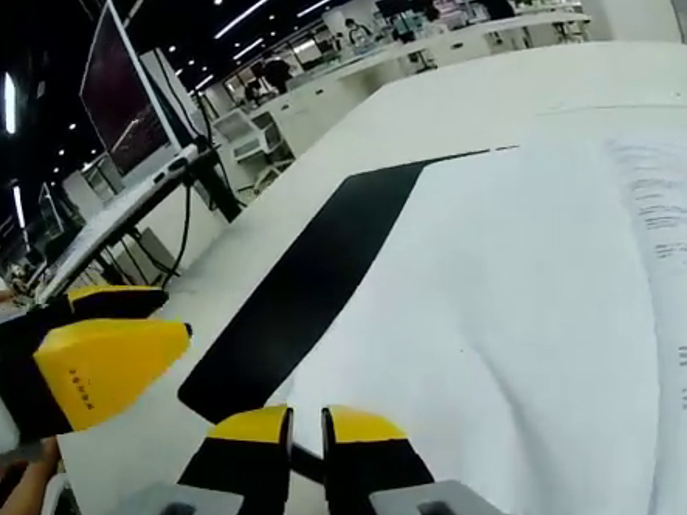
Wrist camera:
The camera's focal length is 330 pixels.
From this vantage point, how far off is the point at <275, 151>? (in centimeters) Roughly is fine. 310 cm
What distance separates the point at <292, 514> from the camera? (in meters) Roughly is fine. 0.11 m
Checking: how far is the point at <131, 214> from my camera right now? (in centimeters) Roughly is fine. 31 cm
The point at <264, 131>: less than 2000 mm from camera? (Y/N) N
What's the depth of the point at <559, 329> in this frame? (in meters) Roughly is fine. 0.13 m
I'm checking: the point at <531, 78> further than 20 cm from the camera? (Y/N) Y
